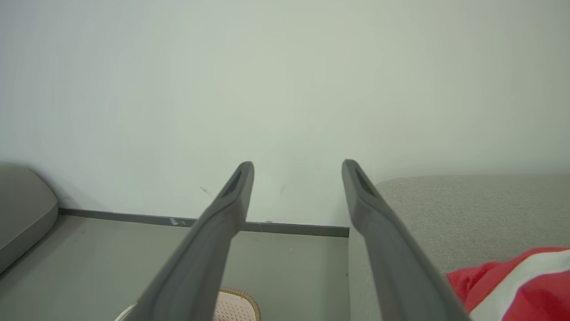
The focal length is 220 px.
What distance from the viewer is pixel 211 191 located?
0.719 m

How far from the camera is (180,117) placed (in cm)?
58.4

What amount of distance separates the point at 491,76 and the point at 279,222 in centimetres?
63.2

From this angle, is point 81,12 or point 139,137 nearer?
point 81,12

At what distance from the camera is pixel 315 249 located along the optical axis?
697 millimetres

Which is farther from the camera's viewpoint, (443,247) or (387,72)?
(387,72)

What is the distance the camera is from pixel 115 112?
0.621m

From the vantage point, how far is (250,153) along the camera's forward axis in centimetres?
60.3

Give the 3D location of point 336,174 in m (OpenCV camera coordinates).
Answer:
(0.135, 0.036, 0.581)

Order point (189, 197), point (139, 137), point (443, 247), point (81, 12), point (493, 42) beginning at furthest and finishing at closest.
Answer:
point (189, 197), point (139, 137), point (81, 12), point (493, 42), point (443, 247)

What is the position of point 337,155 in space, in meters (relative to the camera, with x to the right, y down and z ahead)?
(0.128, -0.013, 0.546)

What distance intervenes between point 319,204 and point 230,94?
15.16 inches

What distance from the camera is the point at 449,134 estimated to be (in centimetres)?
45.7

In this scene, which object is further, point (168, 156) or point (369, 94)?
point (168, 156)

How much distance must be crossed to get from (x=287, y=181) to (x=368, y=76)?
33.6 cm

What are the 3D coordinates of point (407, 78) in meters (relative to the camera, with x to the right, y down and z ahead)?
(0.230, -0.154, 0.415)

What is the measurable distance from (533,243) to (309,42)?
1.428ft

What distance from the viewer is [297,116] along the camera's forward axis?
1.678 feet

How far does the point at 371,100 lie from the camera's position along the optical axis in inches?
17.88

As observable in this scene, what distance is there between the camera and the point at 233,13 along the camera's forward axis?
16.53 inches

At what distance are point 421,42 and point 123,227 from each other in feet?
3.739

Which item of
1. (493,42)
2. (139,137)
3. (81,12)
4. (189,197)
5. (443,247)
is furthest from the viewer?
(189,197)

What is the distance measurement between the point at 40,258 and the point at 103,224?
22.6 cm
